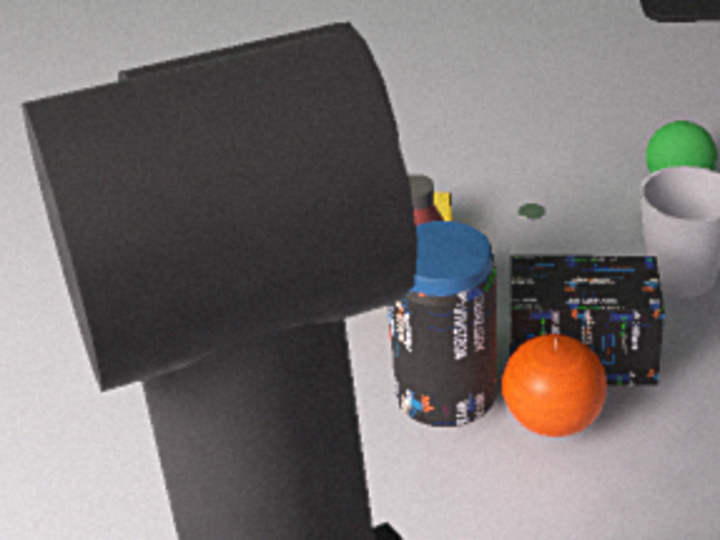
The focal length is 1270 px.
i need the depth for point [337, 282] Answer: ~42.6 cm.
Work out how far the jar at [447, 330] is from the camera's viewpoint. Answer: ~90.0 cm.
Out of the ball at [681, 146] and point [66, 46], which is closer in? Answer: The ball at [681, 146].
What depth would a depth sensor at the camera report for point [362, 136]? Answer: ~41.3 cm.
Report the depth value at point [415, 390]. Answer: ~94.6 cm.
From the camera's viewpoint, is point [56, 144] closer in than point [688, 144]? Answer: Yes.
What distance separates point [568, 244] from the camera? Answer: ~113.7 cm.
